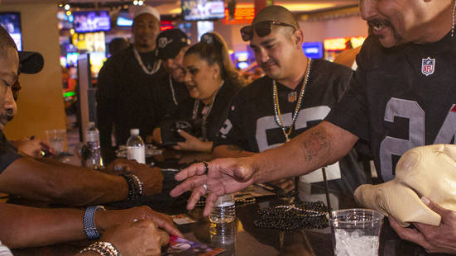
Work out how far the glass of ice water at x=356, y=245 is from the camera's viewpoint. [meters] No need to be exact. 1.28 meters.
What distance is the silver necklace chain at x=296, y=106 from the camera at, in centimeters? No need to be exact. 269 centimeters from the camera.
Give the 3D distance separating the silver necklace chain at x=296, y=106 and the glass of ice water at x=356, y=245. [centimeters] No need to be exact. Around 145 centimeters.
